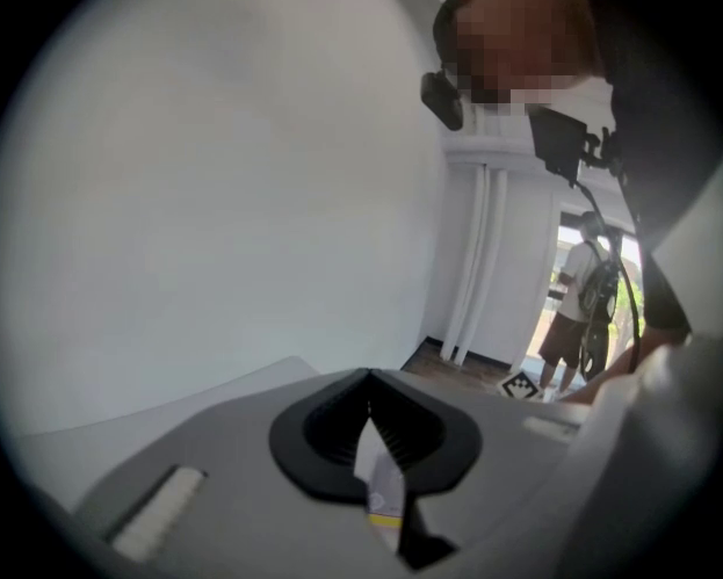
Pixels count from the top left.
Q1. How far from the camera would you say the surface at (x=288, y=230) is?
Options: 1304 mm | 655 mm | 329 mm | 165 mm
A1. 329 mm

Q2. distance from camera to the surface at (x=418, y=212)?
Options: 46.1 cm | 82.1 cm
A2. 82.1 cm

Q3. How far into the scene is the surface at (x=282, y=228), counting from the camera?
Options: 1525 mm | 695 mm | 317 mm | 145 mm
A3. 317 mm

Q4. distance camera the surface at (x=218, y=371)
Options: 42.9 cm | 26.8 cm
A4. 26.8 cm

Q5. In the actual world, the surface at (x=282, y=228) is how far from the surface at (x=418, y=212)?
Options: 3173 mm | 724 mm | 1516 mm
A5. 724 mm

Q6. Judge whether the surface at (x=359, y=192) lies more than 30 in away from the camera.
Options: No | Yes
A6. No

